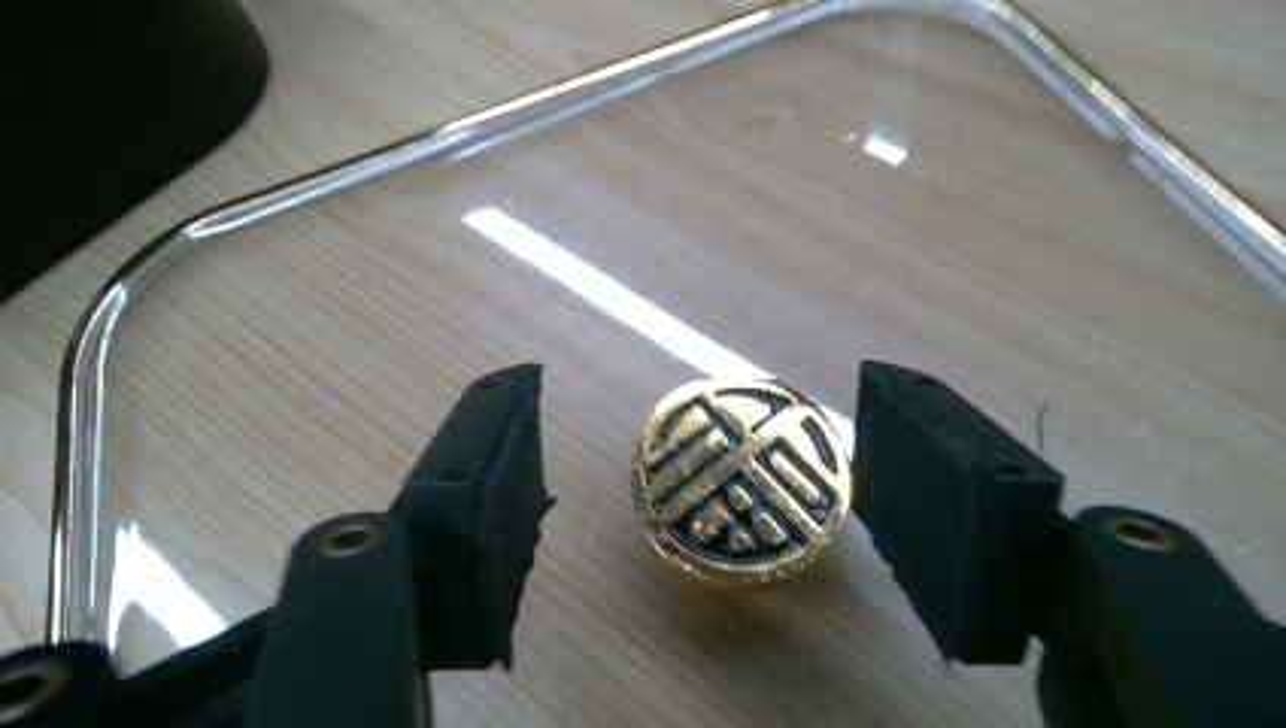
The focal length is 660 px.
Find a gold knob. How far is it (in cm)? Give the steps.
Pixel: (744, 480)
Opposite edges: (741, 383), (741, 583)
Size in pixels = 583 − 383 = 200 px
Real size ≈ 2.6 cm
Distance = focal length × real size ÷ size in pixels = 660 × 2.6 ÷ 200 = 8.6 cm
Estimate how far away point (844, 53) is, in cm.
18.2
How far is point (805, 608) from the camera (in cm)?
11.5
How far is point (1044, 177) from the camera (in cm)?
15.4
